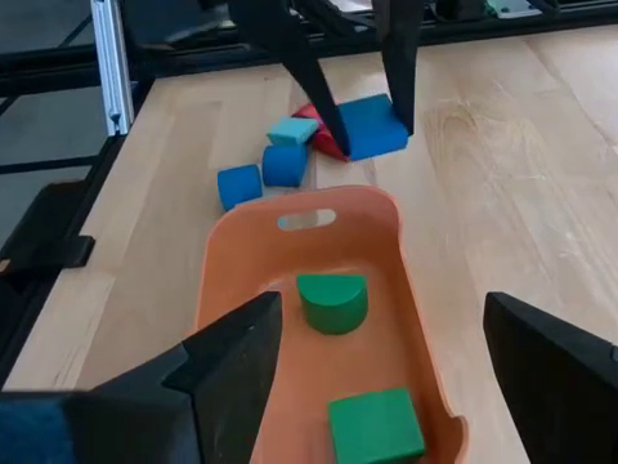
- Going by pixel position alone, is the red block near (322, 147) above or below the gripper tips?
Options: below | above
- above
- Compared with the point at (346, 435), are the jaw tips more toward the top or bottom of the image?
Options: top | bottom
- top
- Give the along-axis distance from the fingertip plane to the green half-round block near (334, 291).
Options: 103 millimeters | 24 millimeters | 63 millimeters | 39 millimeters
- 103 millimeters
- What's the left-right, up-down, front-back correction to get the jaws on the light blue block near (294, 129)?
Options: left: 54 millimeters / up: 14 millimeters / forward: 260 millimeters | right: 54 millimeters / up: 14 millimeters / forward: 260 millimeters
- left: 54 millimeters / up: 14 millimeters / forward: 260 millimeters
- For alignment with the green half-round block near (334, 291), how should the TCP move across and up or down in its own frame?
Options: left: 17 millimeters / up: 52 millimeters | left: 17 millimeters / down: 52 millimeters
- left: 17 millimeters / down: 52 millimeters
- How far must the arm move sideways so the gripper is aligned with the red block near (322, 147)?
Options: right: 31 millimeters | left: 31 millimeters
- left: 31 millimeters
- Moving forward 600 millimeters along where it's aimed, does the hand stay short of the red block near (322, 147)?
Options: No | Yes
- No
